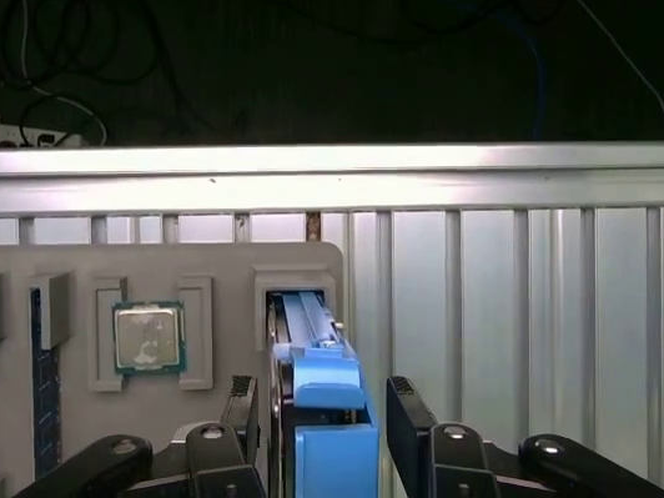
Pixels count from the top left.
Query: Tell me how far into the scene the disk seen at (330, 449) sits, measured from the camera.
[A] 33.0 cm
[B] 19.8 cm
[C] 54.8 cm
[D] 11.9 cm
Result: [D]
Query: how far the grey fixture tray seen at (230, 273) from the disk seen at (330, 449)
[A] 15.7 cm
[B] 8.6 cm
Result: [A]
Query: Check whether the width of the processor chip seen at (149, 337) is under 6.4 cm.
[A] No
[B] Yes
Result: [B]
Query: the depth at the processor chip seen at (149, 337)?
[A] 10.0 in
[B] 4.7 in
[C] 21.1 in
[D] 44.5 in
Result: [A]
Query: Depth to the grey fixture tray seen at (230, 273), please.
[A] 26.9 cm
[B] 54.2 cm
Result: [A]
